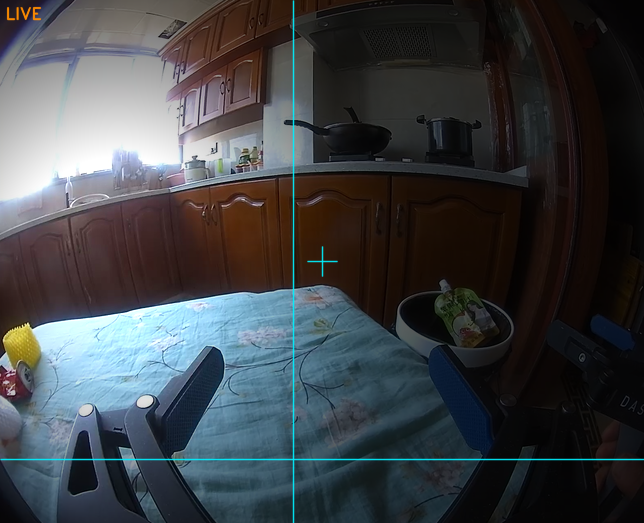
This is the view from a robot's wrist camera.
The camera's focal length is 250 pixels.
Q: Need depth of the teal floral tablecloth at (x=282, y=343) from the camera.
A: 0.344 metres
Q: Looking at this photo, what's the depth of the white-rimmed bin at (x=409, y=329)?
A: 0.328 metres
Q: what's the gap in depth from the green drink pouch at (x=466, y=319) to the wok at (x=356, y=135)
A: 0.590 metres
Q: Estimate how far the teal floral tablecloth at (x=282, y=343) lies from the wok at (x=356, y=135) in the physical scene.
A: 0.922 metres
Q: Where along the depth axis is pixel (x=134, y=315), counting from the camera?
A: 0.397 metres
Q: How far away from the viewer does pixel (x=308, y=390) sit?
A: 0.254 metres
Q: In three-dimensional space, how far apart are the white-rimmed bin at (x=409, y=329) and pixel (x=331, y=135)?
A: 0.942 metres
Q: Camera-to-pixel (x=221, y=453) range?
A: 0.165 metres
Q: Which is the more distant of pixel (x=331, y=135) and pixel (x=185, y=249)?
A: Pixel (x=185, y=249)
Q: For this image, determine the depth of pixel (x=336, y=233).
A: 0.929 metres
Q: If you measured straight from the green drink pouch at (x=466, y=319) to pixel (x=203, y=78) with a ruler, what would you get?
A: 2.095 metres
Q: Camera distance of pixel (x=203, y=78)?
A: 1.345 metres
